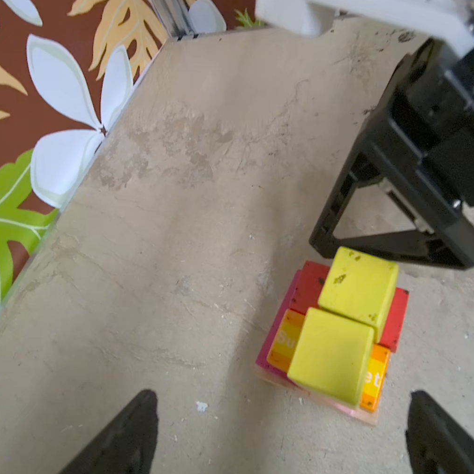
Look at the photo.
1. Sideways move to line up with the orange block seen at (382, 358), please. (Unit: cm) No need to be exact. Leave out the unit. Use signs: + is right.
5
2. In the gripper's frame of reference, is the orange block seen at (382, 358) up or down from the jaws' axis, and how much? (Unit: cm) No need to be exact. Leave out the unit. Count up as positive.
-3
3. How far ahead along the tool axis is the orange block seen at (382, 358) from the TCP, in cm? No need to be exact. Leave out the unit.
5
